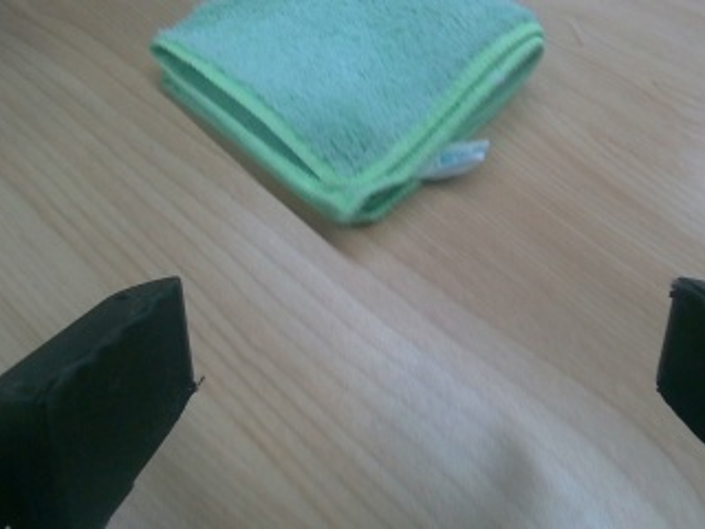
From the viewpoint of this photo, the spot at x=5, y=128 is 0.213 meters away.
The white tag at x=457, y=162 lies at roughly 0.187 meters from the camera.
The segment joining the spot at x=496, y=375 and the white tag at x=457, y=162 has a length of 0.084 meters.
